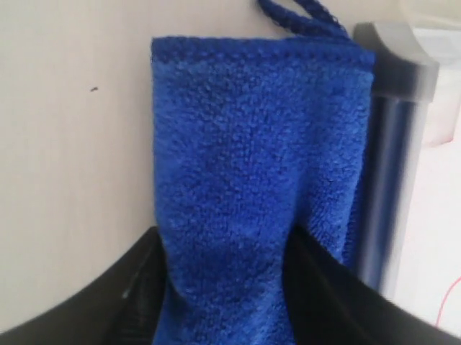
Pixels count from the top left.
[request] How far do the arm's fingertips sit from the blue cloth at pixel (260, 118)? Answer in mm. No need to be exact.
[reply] 51
